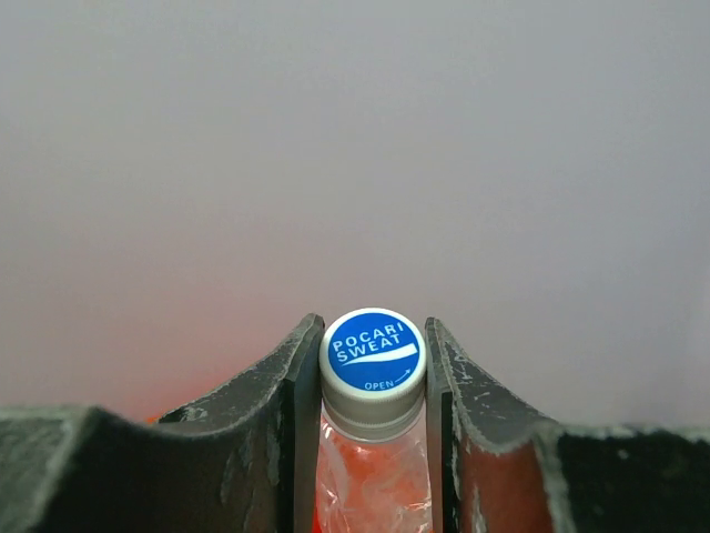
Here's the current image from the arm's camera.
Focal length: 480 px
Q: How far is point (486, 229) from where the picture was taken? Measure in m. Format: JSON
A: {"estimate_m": 0.613}
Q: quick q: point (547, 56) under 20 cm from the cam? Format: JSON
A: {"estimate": false}
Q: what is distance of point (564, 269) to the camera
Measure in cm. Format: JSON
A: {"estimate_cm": 67.6}
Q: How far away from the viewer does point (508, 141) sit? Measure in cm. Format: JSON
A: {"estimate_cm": 57.4}
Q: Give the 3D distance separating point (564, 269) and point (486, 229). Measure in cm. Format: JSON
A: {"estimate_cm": 15.7}
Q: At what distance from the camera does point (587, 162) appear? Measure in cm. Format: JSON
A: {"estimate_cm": 62.1}
